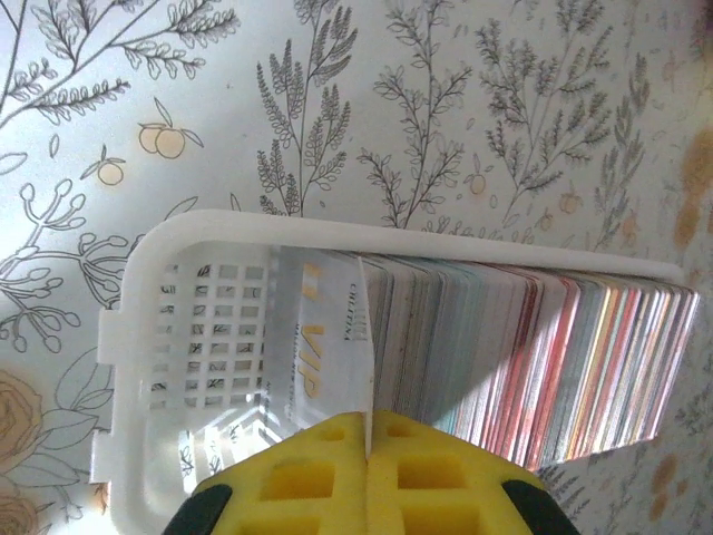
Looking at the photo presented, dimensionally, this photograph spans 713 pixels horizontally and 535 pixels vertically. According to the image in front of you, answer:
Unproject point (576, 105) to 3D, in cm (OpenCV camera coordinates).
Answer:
(11.0, -8.2, 21.9)

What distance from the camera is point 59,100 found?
4.86 inches

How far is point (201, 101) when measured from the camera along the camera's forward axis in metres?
0.140

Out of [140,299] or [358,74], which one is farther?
[358,74]

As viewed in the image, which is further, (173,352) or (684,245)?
(684,245)

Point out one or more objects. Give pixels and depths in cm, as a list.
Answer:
- white slotted tray (189,334): 15.6 cm
- credit cards (535,357): 16.3 cm

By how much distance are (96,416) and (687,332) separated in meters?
0.268

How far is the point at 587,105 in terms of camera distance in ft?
0.732

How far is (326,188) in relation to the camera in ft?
0.552

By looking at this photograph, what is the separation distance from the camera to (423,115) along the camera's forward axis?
180mm

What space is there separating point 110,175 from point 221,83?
0.150 ft

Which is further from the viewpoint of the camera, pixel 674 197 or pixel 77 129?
pixel 674 197

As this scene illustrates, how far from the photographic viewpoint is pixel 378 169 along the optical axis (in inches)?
6.95

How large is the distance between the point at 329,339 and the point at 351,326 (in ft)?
0.040

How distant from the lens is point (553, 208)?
23.1 cm

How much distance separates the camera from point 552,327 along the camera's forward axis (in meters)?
0.163

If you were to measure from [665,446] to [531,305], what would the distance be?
33.6 centimetres

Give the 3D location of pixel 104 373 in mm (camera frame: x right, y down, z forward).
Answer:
(-88, 37, 148)
